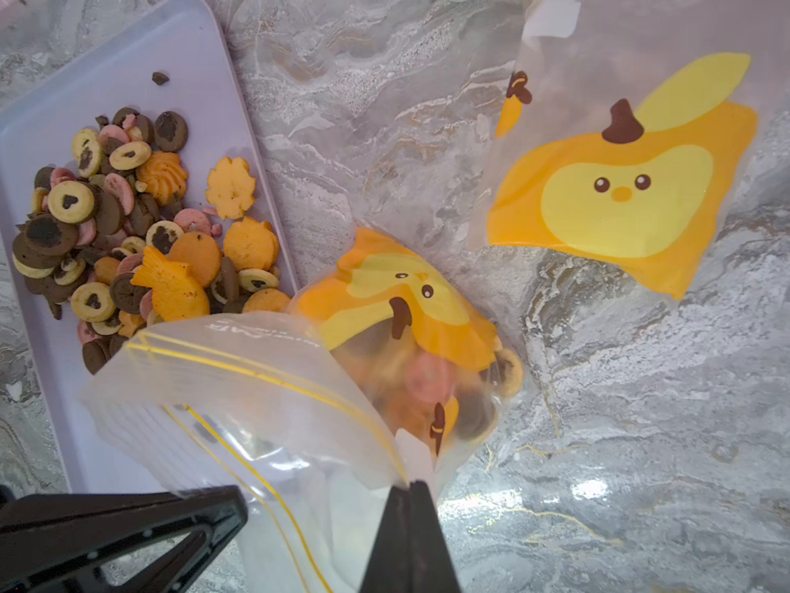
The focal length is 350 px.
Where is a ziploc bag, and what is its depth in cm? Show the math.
Pixel: (643, 93)
Opposite edges: (508, 85), (748, 149)
Size in the image = √((748 − 508)² + (149 − 85)²) = 248 px
Physical size ≈ 12.9 cm
Depth = focal length × physical size ÷ size in the image = 350 × 12.9 ÷ 248 = 18.2 cm
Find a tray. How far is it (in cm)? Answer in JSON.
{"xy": [174, 42], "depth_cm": 28.9}
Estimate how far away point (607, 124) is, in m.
0.18
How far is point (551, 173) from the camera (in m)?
0.19
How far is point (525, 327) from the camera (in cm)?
24.2
